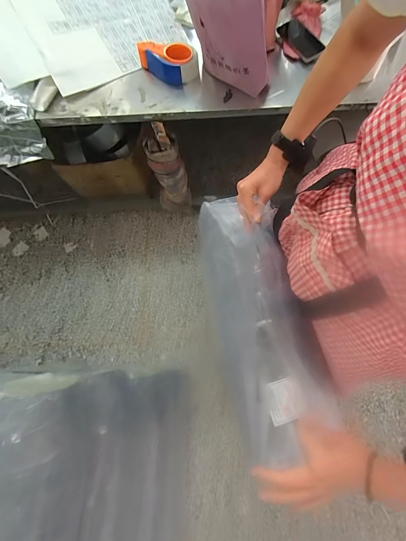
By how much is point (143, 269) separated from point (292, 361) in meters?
0.953

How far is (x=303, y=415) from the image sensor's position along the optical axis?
0.500 meters

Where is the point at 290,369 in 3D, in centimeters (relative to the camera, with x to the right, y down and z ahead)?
(16.2, 17.2, 52.4)

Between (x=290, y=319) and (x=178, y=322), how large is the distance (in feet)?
2.593

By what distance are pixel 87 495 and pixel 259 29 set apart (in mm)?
1050

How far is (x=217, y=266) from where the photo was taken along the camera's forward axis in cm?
64.3

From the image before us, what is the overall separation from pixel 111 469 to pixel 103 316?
656mm

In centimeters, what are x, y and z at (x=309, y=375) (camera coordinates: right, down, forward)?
(19.3, 18.1, 51.6)

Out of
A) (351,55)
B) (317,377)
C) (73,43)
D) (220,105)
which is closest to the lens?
(351,55)

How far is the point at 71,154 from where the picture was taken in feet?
4.250

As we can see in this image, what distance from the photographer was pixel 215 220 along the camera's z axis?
61.2 cm

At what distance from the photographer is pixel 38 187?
1357 mm

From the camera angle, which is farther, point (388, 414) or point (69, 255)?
point (69, 255)

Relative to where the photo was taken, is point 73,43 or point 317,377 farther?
point 73,43

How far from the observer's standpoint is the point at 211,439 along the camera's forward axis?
115.3cm

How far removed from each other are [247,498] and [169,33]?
1.587 meters

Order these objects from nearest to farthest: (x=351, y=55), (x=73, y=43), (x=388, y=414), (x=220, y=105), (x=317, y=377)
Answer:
(x=351, y=55) → (x=317, y=377) → (x=220, y=105) → (x=73, y=43) → (x=388, y=414)

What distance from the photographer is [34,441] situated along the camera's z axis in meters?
0.587

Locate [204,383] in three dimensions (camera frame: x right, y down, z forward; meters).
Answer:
(0.021, 0.435, 1.214)

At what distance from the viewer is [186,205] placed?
1.254 m

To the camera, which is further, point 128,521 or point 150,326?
point 150,326

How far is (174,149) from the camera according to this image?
3.078ft

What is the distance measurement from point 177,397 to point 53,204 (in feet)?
3.317
